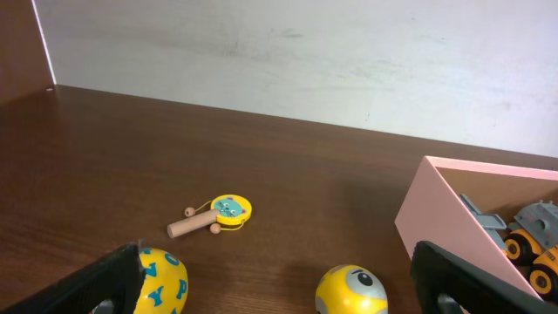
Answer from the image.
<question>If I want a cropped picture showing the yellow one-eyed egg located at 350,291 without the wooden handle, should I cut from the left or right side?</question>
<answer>left</answer>
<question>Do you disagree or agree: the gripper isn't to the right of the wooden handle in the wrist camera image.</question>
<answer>disagree</answer>
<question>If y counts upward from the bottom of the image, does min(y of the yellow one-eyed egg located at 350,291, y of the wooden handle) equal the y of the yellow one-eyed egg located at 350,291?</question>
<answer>yes</answer>
